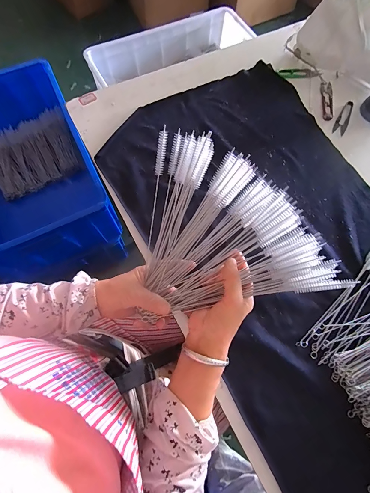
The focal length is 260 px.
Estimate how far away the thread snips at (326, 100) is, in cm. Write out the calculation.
Opposite edges: (325, 81), (326, 121)
Real size across the view: about 9.4 cm
Apparent size = sqrt((326 - 325)^2 + (121 - 81)^2) = 40 px
Depth = focal length * real size / apparent size = 260 * 9.4 / 40 = 61.1 cm
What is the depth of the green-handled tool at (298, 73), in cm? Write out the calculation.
Opposite edges: (278, 74), (318, 72)
Real size across the view: about 9.9 cm
Apparent size = sqrt((318 - 278)^2 + (74 - 72)^2) = 40 px
Depth = focal length * real size / apparent size = 260 * 9.9 / 40 = 64.3 cm
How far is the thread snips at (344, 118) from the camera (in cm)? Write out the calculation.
Opposite edges: (348, 101), (334, 132)
Real size across the view: about 7.8 cm
Apparent size = sqrt((348 - 334)^2 + (132 - 101)^2) = 34 px
Depth = focal length * real size / apparent size = 260 * 7.8 / 34 = 59.6 cm
